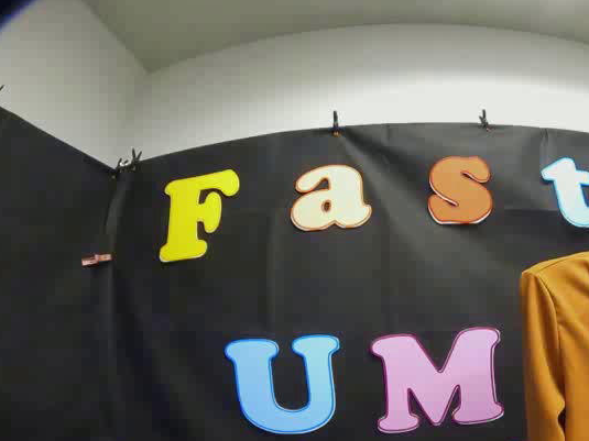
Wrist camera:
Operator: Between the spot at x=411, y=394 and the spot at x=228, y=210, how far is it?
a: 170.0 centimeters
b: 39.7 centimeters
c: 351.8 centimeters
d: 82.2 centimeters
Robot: d
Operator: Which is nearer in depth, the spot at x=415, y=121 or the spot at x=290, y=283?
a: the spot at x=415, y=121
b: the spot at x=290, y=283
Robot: b
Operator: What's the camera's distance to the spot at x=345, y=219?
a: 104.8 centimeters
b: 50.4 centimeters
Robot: a
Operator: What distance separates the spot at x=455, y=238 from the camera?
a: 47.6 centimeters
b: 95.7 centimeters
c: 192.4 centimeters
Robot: b
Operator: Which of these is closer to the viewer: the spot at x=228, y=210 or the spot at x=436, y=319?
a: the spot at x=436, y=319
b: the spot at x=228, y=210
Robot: a
